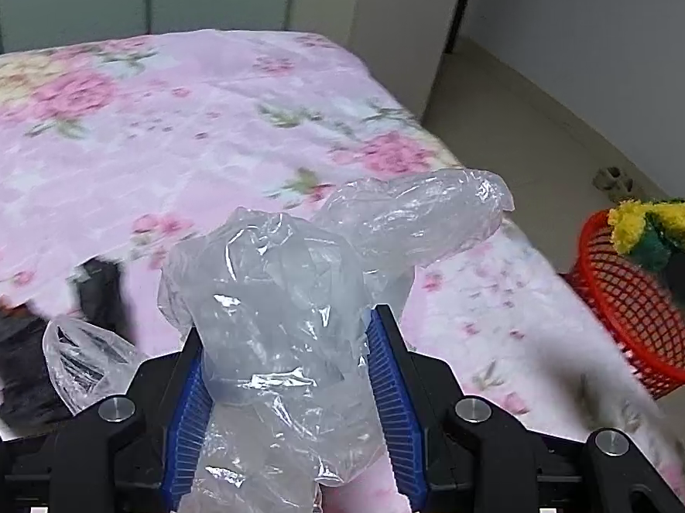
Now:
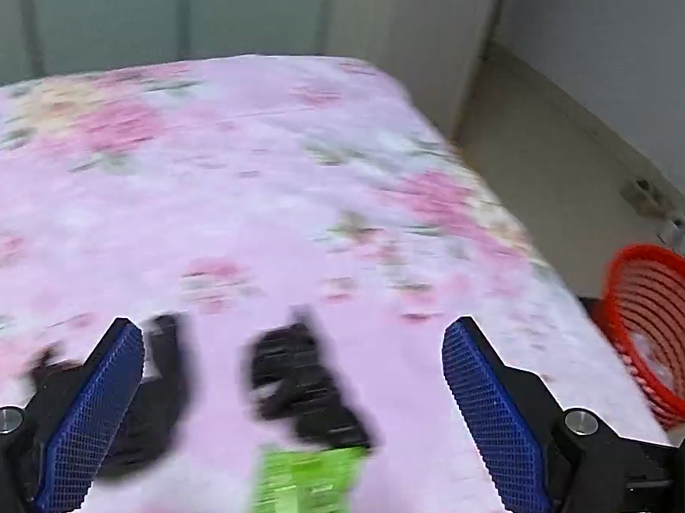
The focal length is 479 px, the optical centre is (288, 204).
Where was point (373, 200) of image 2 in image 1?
[328, 158]
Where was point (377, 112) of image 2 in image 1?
[335, 80]
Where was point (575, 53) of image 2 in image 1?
[544, 45]
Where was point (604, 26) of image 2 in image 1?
[574, 18]
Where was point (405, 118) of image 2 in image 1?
[363, 86]
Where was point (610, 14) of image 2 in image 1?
[579, 5]
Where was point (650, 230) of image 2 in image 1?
hidden
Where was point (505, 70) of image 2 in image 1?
[472, 63]
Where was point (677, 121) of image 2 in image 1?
[648, 110]
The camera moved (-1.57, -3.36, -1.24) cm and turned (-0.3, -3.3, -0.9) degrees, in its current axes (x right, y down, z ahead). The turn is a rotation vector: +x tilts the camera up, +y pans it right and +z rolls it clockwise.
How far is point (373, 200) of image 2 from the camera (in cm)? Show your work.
In image 1: (328, 158)
Lens distortion: small
Corrected for the turn = (328, 158) rotated by (0.3, 3.3, 0.9) degrees = (357, 156)
Shift in y = 156 - 200 = -44 px
Pixels from centre = 156 - 204 = -48 px
Depth = (focal length * move down - pixels from centre * move ahead) / shift = (479 * (-3.36) - (-48) * (-1.24)) / (-44) = (-1609.44 - 59.52) / (-44) = -1668.96 / (-44) = 37.9 cm
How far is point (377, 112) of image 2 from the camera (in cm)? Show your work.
In image 1: (335, 80)
Lens distortion: small
Corrected for the turn = (335, 80) rotated by (0.3, 3.3, 0.9) degrees = (365, 77)
Shift in y = 77 - 112 = -35 px
Pixels from centre = 77 - 204 = -127 px
Depth = (focal length * move down - pixels from centre * move ahead) / shift = (479 * (-3.36) - (-127) * (-1.24)) / (-35) = (-1609.44 - 157.48) / (-35) = -1766.92 / (-35) = 50.5 cm
